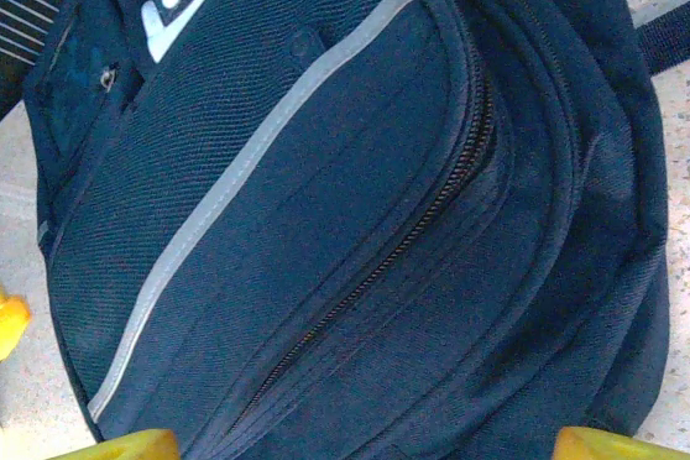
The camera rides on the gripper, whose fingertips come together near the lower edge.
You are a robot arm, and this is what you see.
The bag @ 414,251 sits 8 cm from the gripper's fingertips.
